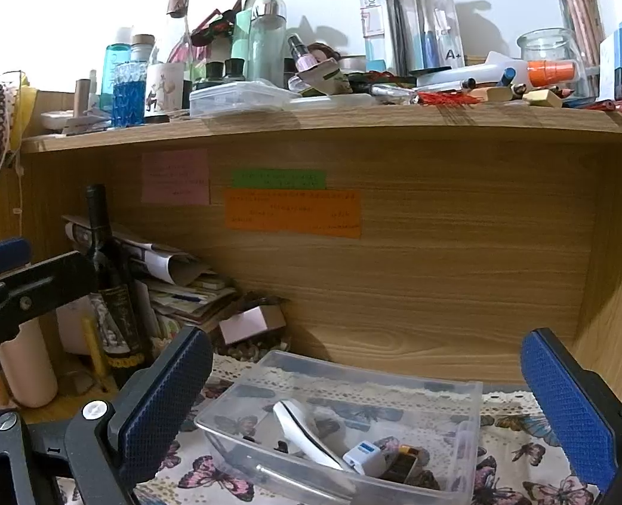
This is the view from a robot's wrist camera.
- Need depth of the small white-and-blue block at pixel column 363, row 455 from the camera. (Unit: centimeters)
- The range from the camera to the small white-and-blue block at pixel column 363, row 455 is 29.9 centimeters.
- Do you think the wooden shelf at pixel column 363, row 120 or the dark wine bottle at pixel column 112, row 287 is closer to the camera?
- Between the wooden shelf at pixel column 363, row 120 and the dark wine bottle at pixel column 112, row 287, the one closer to the camera is the wooden shelf.
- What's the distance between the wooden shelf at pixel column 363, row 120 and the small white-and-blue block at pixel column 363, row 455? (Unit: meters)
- distance from the wooden shelf at pixel column 363, row 120 to the small white-and-blue block at pixel column 363, row 455 is roughly 0.282 meters
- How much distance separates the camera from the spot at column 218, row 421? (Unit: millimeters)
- The spot at column 218, row 421 appears at a camera distance of 354 millimeters.
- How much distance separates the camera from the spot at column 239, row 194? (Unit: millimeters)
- The range from the camera to the spot at column 239, row 194 is 513 millimeters.
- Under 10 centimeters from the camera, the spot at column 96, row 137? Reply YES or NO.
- NO.
